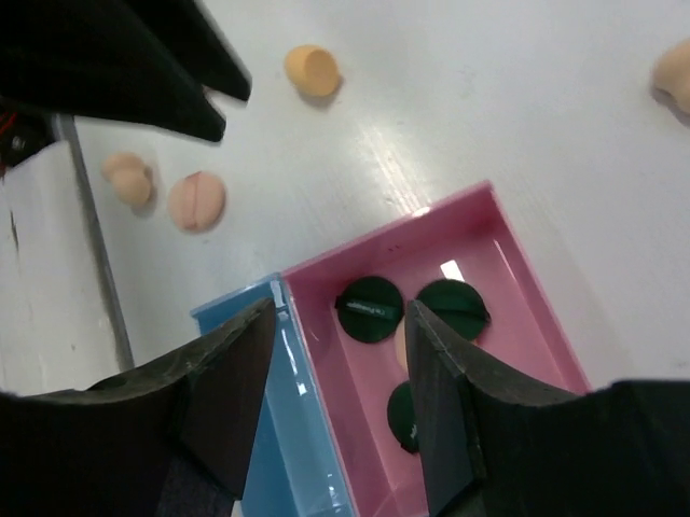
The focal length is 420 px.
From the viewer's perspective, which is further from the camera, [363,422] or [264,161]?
[264,161]

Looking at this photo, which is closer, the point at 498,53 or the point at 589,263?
the point at 589,263

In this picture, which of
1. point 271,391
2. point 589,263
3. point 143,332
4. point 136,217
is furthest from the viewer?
point 136,217

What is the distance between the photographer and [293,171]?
0.387 metres

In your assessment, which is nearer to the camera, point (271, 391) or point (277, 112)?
point (271, 391)

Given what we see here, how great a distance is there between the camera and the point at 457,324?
0.957 feet

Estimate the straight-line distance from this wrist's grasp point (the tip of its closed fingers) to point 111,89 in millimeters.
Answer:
120

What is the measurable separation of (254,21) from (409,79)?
18.8 cm

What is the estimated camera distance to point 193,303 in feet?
1.276

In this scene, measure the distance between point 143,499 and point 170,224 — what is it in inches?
15.15

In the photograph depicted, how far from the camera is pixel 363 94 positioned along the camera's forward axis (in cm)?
38.4

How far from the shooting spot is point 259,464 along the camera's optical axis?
309 millimetres

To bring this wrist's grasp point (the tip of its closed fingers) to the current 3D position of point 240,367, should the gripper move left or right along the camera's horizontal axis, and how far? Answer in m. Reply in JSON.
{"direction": "left", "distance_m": 0.024}

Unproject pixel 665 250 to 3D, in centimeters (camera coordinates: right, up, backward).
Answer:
(21.6, 0.4, -29.0)

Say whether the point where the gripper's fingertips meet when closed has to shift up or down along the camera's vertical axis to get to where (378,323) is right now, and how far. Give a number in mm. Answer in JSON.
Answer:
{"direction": "down", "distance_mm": 33}

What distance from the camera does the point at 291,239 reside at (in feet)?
1.225

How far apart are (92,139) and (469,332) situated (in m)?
0.454

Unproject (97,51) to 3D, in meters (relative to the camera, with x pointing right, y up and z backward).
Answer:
(-0.090, 0.072, -0.147)

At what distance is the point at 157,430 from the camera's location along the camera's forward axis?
6.6 centimetres

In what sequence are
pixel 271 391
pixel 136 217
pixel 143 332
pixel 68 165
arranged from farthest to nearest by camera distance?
pixel 68 165
pixel 136 217
pixel 143 332
pixel 271 391

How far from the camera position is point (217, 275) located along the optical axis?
38.8 centimetres

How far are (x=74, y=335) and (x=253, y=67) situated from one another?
32.1 cm

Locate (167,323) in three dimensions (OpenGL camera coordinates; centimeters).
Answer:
(-17.4, -6.3, -39.2)

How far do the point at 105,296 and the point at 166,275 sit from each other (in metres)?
0.072

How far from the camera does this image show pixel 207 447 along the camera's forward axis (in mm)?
87

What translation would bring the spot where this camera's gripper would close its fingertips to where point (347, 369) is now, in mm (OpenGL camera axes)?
(1, -69, -176)

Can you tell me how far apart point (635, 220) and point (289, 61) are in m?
0.307
